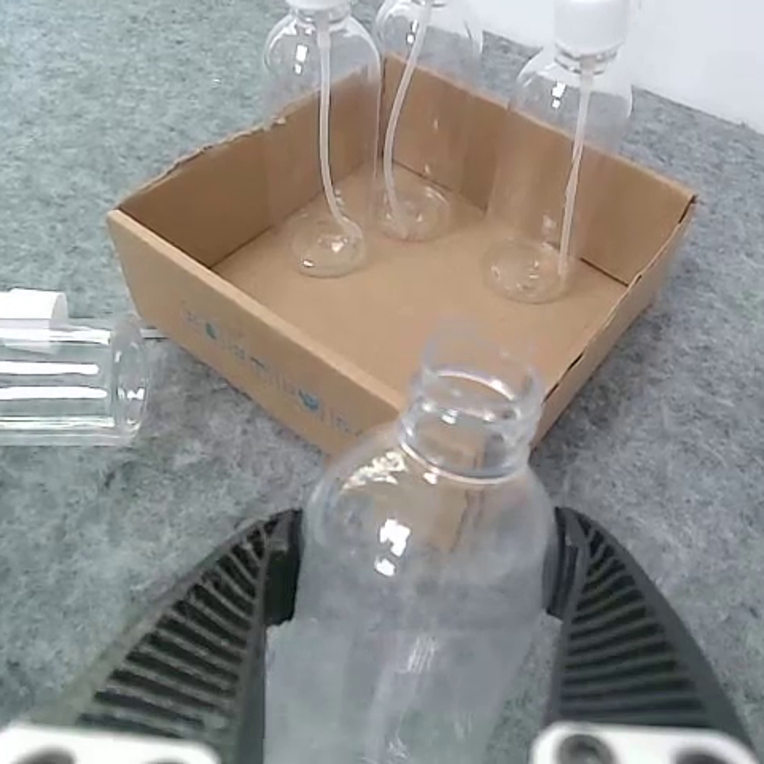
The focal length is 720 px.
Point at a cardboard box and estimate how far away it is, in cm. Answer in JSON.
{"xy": [323, 350], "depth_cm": 21.3}
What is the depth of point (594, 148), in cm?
25.8
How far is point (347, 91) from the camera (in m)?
0.250
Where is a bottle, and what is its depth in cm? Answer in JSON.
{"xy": [575, 88], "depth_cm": 24.0}
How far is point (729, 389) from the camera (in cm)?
28.9
